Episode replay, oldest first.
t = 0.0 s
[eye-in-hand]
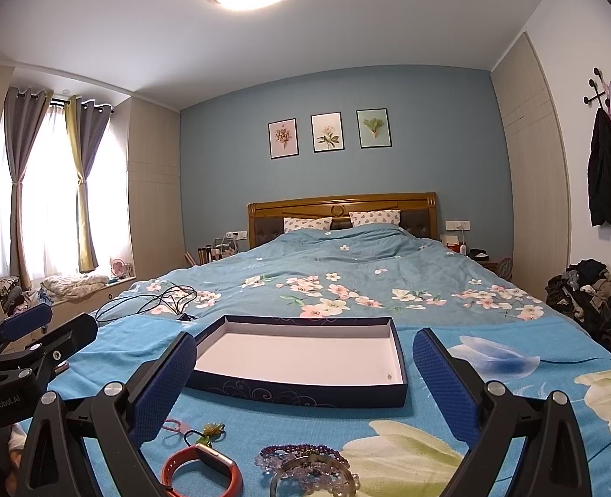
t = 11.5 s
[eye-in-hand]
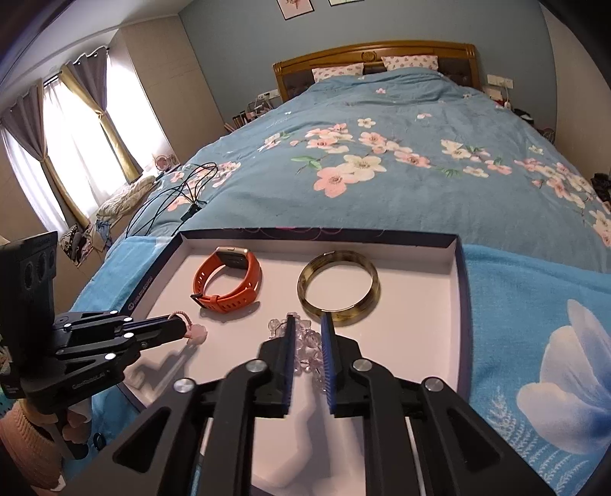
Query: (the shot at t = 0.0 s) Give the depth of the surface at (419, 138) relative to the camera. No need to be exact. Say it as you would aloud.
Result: seven feet
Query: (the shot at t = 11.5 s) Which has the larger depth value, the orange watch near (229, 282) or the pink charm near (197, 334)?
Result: the orange watch
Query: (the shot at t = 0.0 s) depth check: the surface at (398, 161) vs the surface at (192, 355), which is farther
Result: the surface at (398, 161)
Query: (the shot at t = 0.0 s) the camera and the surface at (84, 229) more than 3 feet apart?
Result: yep
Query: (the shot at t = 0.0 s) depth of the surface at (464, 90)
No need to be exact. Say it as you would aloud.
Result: six feet
